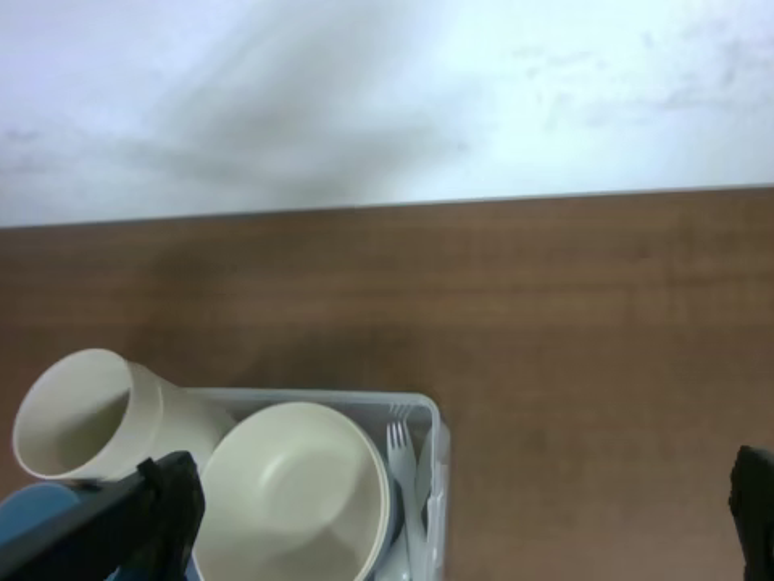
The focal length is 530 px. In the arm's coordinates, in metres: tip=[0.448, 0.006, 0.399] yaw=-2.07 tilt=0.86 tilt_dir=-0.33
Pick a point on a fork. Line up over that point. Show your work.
Fork: pixel (399, 441)
Going straight down, the gripper lands at: (544, 511)
Error right in the image ≈ -0.134 m
Error up in the image ≈ 0.062 m
Image right, in the arm's axes = (cos(yaw), sin(yaw)) = (cos(-2.07), sin(-2.07)) = (-0.479, -0.878)
Image up, in the arm's axes = (-sin(yaw), cos(yaw)) = (0.878, -0.479)
Move = error right · image right + error up · image up = -0.134 · (-0.479, -0.878) + 0.062 · (0.878, -0.479) = (0.119, 0.088) m
Target = tip + move = (0.448, 0.006) + (0.119, 0.088) = (0.567, 0.094) m
Distance to move = √(0.119² + 0.088²) = 0.148 m
Lined up to begin with (within 0.02 m)? 0.148 ≥ 0.02, so no
